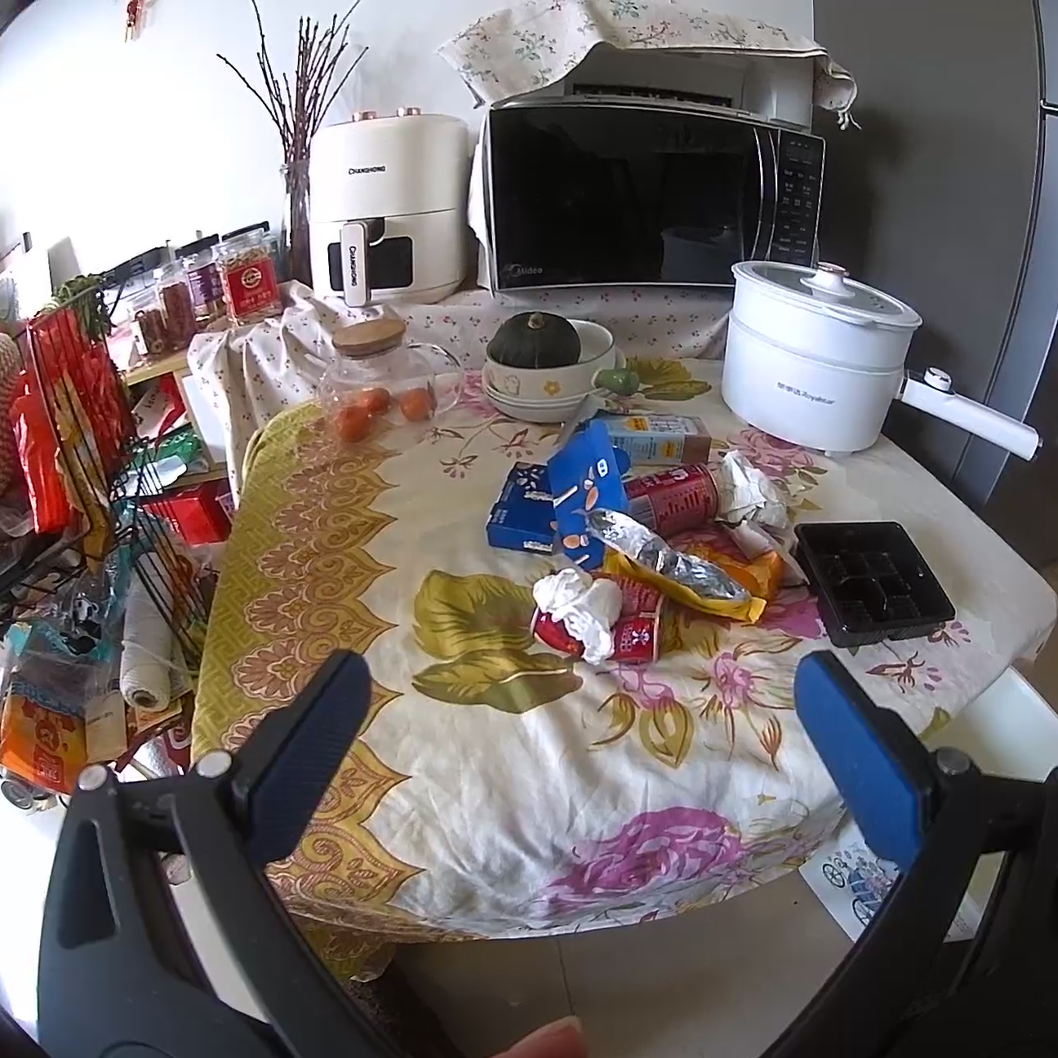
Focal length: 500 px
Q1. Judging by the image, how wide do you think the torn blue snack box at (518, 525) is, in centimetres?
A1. 4.9 cm.

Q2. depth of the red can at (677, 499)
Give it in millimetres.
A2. 390 mm.

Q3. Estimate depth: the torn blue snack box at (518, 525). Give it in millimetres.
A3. 398 mm.

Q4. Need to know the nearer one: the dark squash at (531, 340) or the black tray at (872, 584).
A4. The black tray.

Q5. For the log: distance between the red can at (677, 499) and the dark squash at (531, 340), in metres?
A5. 0.251 m.

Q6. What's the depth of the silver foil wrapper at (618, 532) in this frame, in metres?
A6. 0.319 m.

